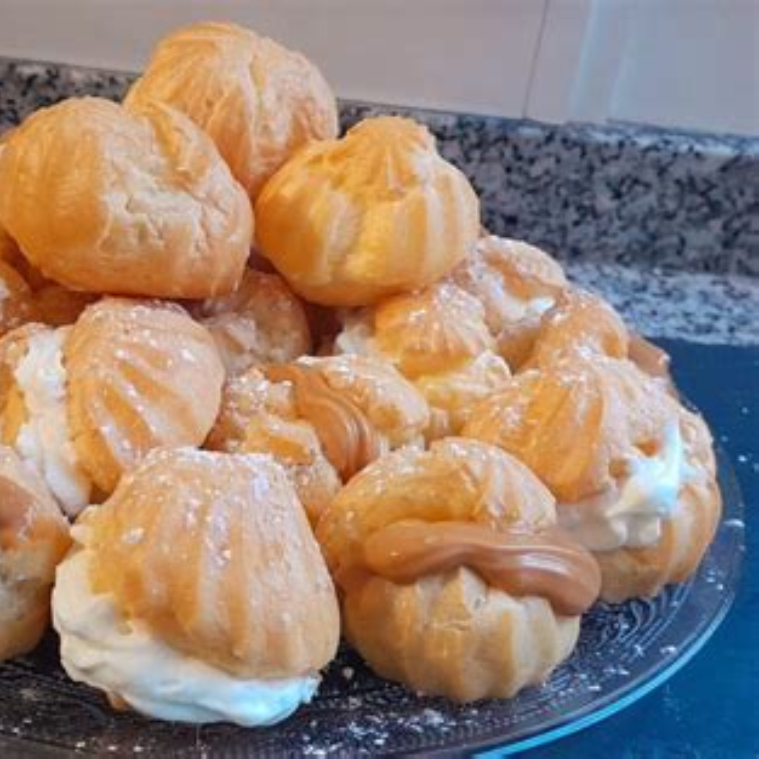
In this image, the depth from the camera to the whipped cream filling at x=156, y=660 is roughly 18.9 inches.
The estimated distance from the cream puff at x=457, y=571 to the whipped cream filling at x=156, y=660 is 2.9 inches.
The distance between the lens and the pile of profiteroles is 21.5 inches.
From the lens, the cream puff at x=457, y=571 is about 19.6 inches away.
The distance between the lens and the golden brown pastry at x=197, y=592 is 18.8 inches.
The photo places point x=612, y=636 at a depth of 21.0 inches.
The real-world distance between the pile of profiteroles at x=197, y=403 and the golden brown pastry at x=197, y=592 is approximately 3.2 inches.
